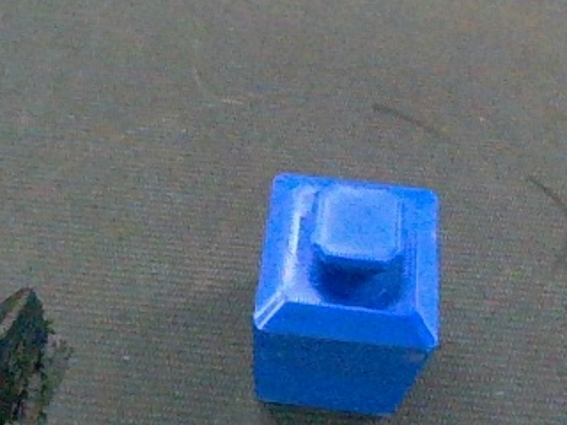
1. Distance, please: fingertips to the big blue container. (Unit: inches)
About 3 inches.
